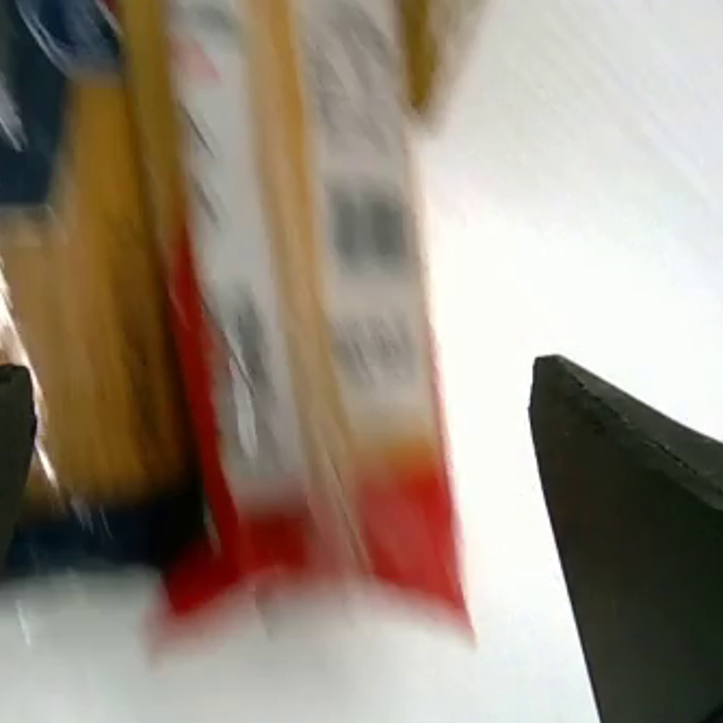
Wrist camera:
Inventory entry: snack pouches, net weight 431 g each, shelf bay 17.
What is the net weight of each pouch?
Each pouch has a net weight of 431 g.
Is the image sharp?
No, the packages are badly blurred, apparently by motion.
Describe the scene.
Blurry packages lie on a bright white surface, one with white panels, a tan middle strip and a red end, and another in brown and dark blue. Dark gripper fingers show at the left and right edges.
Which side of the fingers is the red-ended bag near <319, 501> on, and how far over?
right 0.7 cm
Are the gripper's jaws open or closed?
Open
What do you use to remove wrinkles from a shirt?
An iron or a steamer
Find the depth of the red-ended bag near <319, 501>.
about 18.5 cm
